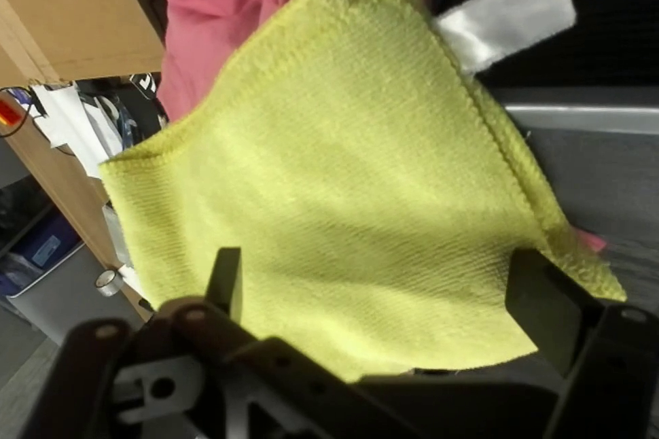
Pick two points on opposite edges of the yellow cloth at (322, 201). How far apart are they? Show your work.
Real span ≈ 13.5 cm
Endpoints: (229, 60), (434, 368)
Span in pixels = √((434 − 229)² + (368 − 60)²) = 370 px
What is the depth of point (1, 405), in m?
3.315
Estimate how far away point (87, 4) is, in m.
0.354
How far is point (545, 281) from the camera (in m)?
0.138
